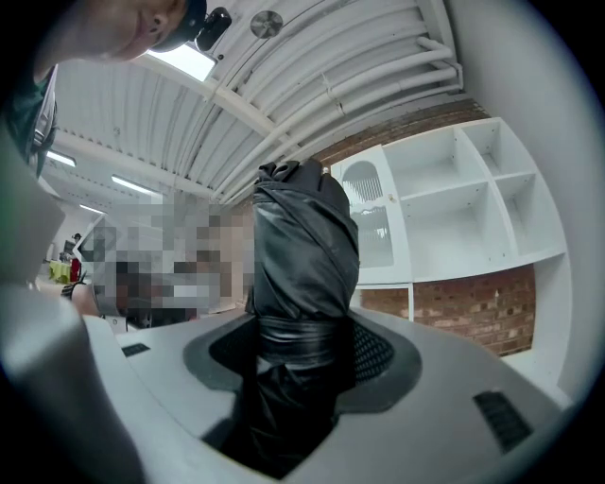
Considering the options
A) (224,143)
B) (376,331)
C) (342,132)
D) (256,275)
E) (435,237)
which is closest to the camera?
(376,331)

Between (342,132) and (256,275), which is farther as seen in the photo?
(342,132)

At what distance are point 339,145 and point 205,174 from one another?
2199mm

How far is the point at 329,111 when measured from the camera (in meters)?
0.965

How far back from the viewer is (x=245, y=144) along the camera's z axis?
5.021 ft

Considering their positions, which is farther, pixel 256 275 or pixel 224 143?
pixel 224 143

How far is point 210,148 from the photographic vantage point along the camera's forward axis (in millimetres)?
1538

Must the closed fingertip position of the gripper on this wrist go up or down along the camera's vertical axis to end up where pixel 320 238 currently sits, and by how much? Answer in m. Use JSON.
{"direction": "up", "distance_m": 0.052}

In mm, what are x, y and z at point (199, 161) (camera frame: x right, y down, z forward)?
(-1597, -1169, 1721)

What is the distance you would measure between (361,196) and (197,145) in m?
2.182

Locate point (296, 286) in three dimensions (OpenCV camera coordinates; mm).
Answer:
(-4, 27, 75)

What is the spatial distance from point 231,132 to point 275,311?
2017 mm

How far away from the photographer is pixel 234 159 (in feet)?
5.788

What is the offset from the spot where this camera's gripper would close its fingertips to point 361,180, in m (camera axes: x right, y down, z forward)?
(0.275, -0.324, 0.507)

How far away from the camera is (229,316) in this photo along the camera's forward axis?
0.079 m

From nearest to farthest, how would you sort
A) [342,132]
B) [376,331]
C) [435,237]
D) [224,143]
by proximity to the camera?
[376,331] → [435,237] → [342,132] → [224,143]

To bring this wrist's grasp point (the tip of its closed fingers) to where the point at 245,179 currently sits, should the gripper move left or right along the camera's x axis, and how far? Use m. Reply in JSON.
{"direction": "left", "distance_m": 0.744}

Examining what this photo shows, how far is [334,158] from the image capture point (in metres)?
1.158

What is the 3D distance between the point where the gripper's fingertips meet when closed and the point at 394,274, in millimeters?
466

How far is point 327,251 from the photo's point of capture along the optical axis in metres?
0.084

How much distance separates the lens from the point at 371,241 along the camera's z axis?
52.7 centimetres

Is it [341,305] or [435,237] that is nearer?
[341,305]

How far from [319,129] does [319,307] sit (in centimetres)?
135.4

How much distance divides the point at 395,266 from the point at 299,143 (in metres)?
1.340

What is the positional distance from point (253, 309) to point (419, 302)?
0.829 m

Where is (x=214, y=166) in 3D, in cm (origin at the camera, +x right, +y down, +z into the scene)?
(-141.8, -111.2, 187.0)

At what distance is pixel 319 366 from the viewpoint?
0.071 meters
